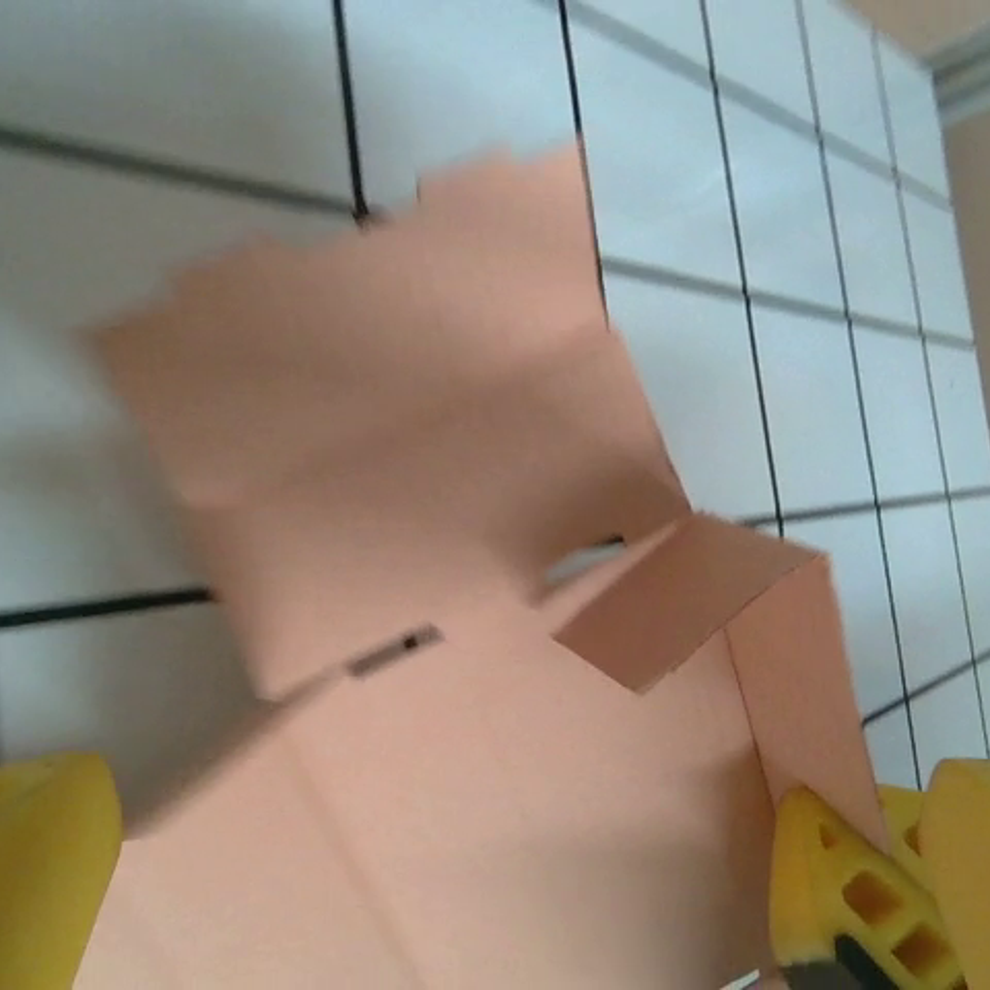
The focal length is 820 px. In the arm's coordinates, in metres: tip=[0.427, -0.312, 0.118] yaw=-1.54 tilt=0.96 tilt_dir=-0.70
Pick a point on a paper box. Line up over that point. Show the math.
Paper box: at (394, 417)
Where the gripper would land: (154, 733)
Error right in the image ≈ 0.029 m
Error up in the image ≈ 0.066 m
Image right, in the arm's axes = (cos(yaw), sin(yaw)) = (cos(-1.54), sin(-1.54)) = (0.031, -1.000)
Image up, in the arm's axes = (-sin(yaw), cos(yaw)) = (1.000, 0.031)
Move = error right * image right + error up * image up = 0.029 * (0.031, -1.000) + 0.066 * (1.000, 0.031) = (0.067, -0.027) m
New position = tip + move = (0.427, -0.312) + (0.067, -0.027) = (0.494, -0.339) m
Length of the move = sqrt(0.067^2 + (-0.027)^2) = 0.072 m
Lined up before the move (within 0.02 m)? 0.072 >= 0.02, so no
